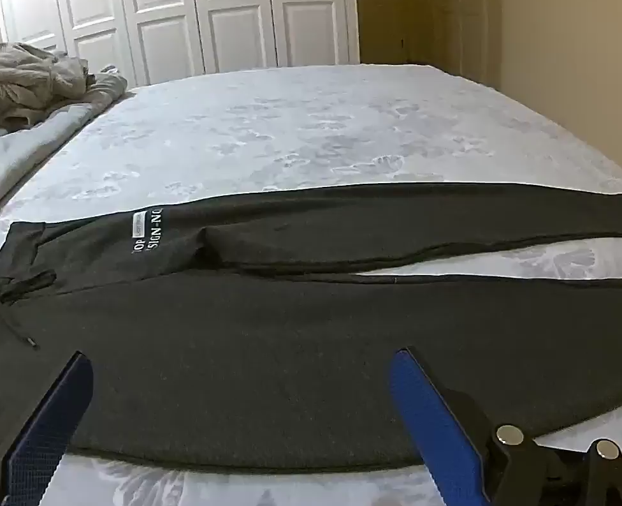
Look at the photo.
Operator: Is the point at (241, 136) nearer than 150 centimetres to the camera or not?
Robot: yes
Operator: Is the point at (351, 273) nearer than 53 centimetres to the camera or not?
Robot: yes
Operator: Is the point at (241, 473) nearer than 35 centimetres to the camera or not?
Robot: yes
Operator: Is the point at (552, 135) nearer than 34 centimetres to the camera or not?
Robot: no
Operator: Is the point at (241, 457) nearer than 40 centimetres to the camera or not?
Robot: yes
